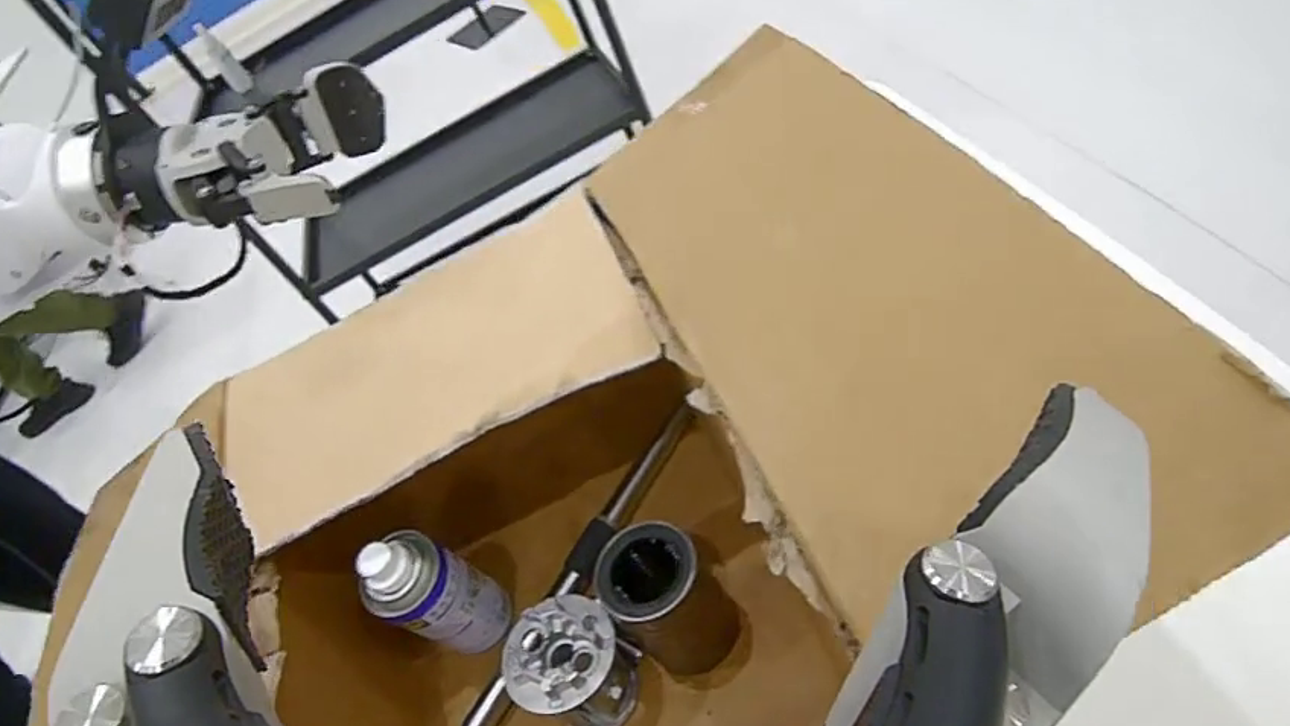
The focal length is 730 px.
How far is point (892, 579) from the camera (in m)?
0.20
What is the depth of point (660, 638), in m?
0.33
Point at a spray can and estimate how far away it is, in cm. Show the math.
Position in the image: (431, 594)
Endpoints: (413, 633), (452, 554)
Apparent size = √((452 - 413)² + (633 - 554)²) = 88 px
Physical size ≈ 4.1 cm
Depth = focal length · physical size / apparent size = 730 · 4.1 / 88 = 34.0 cm
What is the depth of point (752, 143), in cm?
32.9
